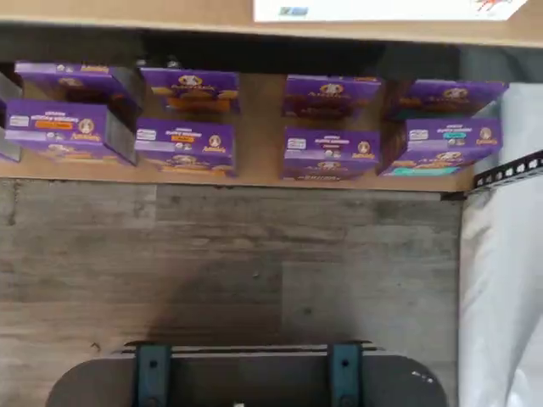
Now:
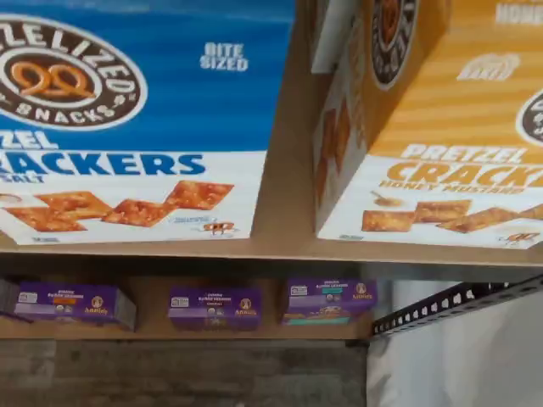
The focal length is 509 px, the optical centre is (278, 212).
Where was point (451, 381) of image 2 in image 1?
out of view
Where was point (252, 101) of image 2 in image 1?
out of view
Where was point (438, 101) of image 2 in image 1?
out of view
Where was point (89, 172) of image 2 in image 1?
out of view
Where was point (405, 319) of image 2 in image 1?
[528, 166]
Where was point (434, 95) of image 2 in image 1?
out of view
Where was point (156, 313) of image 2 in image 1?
[255, 160]
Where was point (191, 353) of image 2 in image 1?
[286, 201]
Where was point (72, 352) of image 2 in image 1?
[172, 197]
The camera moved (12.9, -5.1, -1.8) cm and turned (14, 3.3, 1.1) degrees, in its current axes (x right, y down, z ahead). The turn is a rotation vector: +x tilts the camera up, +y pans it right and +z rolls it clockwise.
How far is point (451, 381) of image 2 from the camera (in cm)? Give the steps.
Same point in image 1: out of view, so can't triangulate
Depth by eye ≈ 94.4 cm
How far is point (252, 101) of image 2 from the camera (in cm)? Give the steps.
Same point in image 1: out of view, so can't triangulate
Depth by eye ≈ 17.1 cm
